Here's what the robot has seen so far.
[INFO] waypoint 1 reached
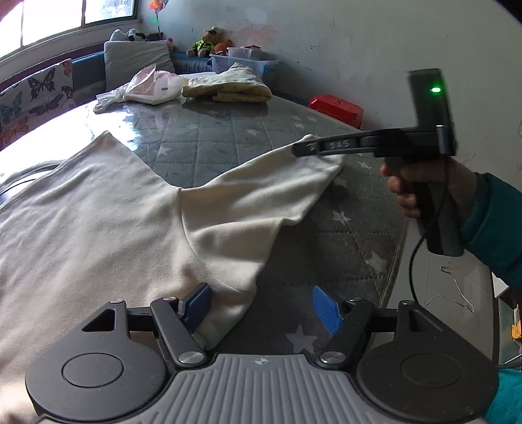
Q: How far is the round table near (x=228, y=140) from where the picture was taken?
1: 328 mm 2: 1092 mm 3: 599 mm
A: 1: 328 mm
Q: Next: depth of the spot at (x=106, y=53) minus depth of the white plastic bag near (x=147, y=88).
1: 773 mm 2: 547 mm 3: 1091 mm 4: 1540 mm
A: 1: 773 mm
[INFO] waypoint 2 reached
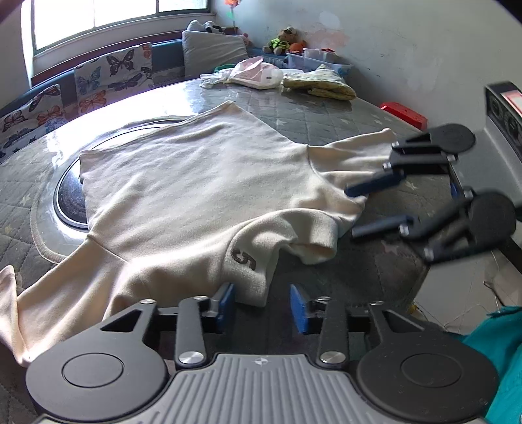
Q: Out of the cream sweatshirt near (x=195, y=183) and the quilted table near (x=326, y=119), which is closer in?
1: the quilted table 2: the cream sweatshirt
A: 2: the cream sweatshirt
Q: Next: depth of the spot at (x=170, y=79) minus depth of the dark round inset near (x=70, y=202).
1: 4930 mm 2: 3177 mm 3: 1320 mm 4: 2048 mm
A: 3: 1320 mm
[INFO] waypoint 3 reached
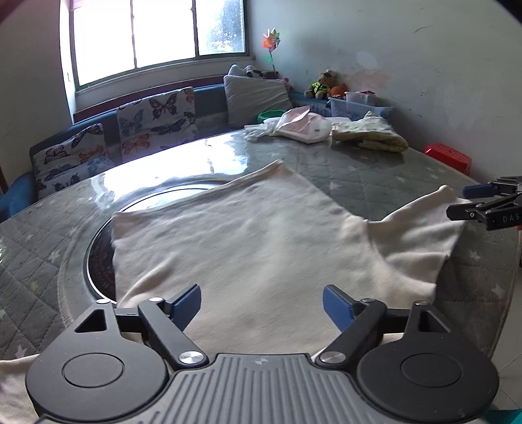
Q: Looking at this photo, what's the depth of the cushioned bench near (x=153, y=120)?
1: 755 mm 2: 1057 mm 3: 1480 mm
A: 3: 1480 mm
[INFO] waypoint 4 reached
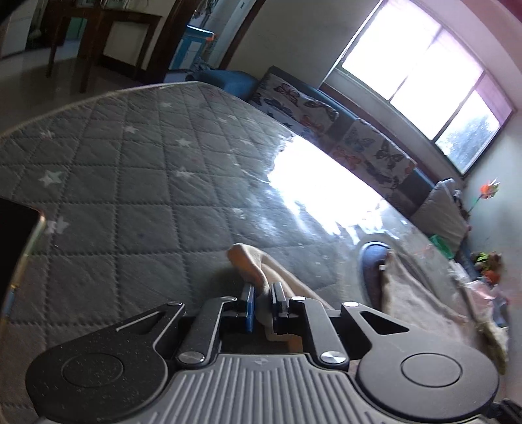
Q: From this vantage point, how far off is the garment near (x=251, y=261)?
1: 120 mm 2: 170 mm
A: 2: 170 mm
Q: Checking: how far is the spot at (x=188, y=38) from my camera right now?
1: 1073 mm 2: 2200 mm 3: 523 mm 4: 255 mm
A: 2: 2200 mm
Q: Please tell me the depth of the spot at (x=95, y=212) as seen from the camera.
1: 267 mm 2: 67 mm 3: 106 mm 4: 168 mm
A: 4: 168 mm
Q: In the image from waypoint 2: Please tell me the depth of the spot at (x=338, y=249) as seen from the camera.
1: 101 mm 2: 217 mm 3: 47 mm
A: 2: 217 mm
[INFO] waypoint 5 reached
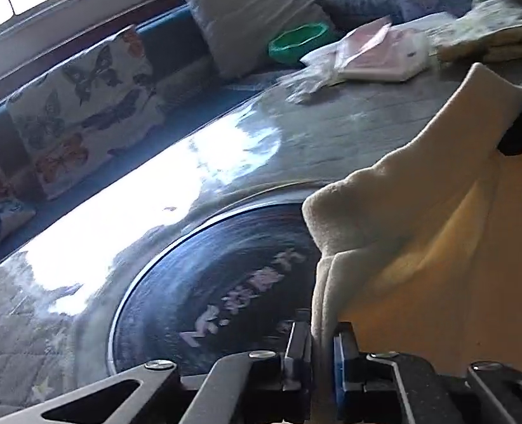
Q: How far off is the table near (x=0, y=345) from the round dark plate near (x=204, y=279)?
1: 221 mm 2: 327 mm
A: 1: 221 mm
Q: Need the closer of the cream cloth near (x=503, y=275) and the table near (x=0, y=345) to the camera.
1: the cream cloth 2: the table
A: 1: the cream cloth
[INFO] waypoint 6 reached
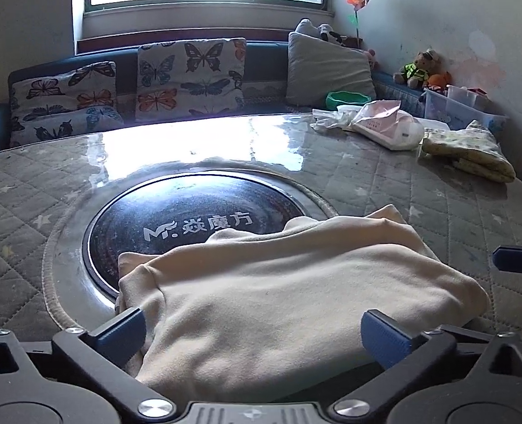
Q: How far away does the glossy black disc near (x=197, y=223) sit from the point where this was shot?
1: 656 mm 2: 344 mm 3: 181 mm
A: 2: 344 mm
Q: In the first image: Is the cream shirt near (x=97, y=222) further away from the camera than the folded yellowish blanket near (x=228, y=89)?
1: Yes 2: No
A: 2: No
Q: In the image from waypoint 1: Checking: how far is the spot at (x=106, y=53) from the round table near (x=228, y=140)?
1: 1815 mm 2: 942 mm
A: 1: 1815 mm
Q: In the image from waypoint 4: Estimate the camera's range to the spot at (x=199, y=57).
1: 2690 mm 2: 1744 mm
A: 1: 2690 mm
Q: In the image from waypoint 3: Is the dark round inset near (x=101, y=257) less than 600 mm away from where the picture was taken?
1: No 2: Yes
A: 2: Yes
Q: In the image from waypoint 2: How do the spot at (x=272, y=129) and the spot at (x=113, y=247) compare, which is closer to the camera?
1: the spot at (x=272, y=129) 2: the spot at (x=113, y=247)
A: 2: the spot at (x=113, y=247)
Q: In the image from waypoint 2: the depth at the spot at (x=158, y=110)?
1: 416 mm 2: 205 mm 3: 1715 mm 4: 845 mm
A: 1: 416 mm
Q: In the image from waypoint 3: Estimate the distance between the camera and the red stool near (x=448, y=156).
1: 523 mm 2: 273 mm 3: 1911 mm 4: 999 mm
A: 4: 999 mm
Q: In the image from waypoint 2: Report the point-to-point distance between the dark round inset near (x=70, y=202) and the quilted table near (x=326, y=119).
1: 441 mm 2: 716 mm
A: 1: 441 mm
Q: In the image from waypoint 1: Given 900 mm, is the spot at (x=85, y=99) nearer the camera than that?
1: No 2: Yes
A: 1: No
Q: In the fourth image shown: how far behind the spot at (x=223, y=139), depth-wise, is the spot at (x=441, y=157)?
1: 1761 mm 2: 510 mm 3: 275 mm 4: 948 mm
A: 1: 1761 mm
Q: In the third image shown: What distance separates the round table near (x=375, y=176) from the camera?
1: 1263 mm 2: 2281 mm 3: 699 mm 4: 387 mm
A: 4: 387 mm
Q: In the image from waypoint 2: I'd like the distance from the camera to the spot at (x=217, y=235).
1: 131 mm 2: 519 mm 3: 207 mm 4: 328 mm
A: 3: 207 mm
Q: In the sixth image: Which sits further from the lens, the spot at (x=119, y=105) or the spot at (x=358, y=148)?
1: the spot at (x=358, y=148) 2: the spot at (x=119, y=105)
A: 2: the spot at (x=119, y=105)
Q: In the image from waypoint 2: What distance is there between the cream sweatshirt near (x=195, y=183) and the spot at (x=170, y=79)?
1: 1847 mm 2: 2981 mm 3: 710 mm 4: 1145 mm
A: 1: 1847 mm
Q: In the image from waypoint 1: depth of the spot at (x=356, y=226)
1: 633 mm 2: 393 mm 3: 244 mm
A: 3: 244 mm
